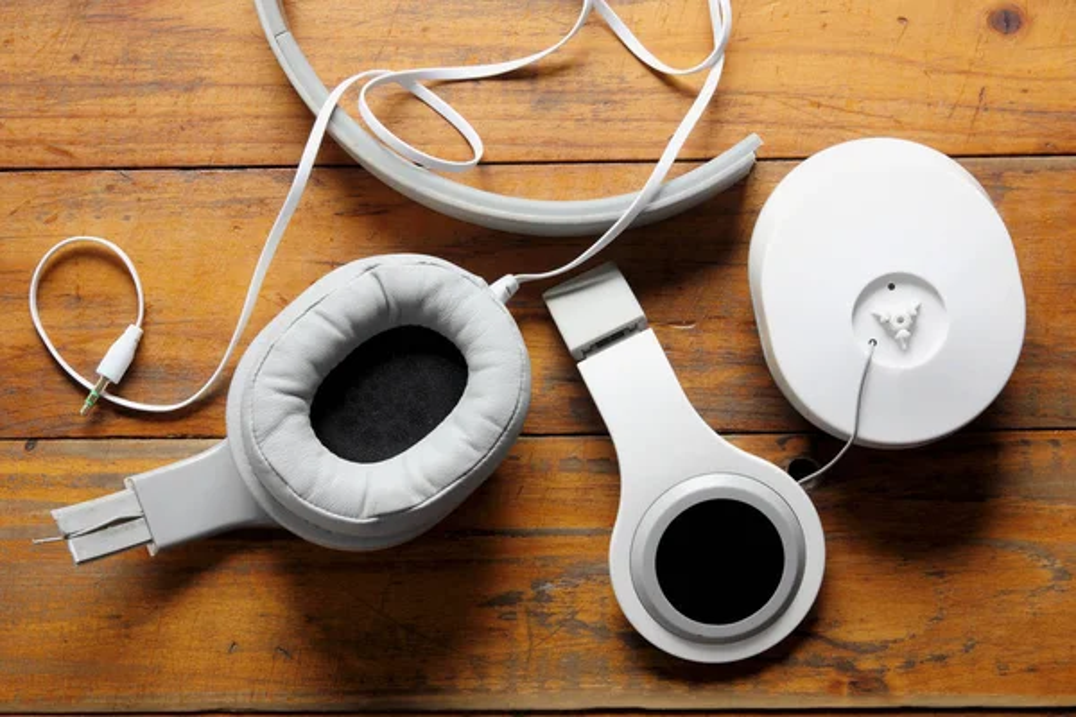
Q1. Find the distance between the black speaker mesh near (x=388, y=395) and the white plastic housing near (x=886, y=291). Reply in plain English.
A1. Somewhere around 6.1 inches.

Q2. Let's figure out how wide the gray ear cushion near (x=329, y=341) is. Reply in plain English.
A2. I'd estimate 3.0 inches.

Q3. Along its longest axis, how long is the black speaker mesh near (x=388, y=395)? Reply in plain English.
A3. It's about 2.0 inches long.

Q4. The white plastic housing near (x=886, y=291): how wide? Reply in plain English.
A4. It measures about 3.2 inches.

Q5. narrower than 0.94 inches, the black speaker mesh near (x=388, y=395)?
A5. nope

Q6. Need to know how long the white headphone near (x=685, y=493) is before moving on. Reply in plain English.
A6. close to 5.1 inches

Q7. What's the distance from my viewpoint to the gray ear cushion near (x=329, y=341)? Reply in plain English.
A7. I'd estimate 19.2 inches.

